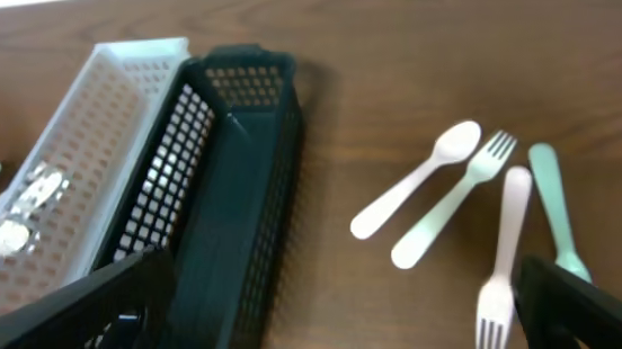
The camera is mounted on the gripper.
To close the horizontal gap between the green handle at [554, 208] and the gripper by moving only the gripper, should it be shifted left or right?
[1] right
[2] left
1
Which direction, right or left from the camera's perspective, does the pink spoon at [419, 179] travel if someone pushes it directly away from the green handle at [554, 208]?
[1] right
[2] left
2
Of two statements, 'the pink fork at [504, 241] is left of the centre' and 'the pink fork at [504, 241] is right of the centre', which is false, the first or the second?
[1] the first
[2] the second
1
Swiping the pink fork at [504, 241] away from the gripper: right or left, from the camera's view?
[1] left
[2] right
2
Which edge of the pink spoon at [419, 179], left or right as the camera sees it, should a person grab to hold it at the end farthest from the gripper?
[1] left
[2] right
2
